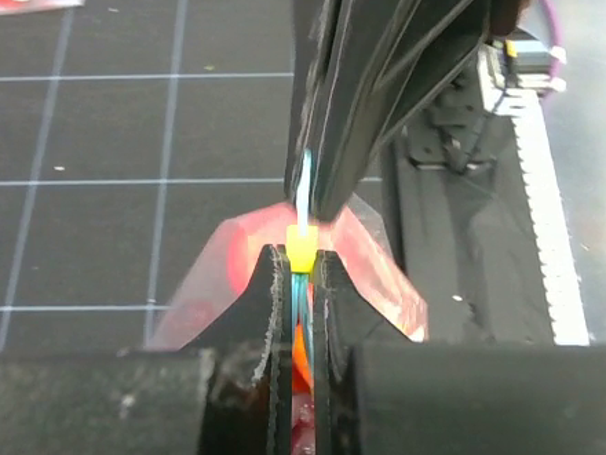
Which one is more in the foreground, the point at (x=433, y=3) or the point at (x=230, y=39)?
the point at (x=433, y=3)
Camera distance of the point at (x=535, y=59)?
18.5 inches
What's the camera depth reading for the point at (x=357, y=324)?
3.6 inches
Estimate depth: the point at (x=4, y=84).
19.0 inches
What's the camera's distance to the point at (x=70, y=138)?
18.2 inches
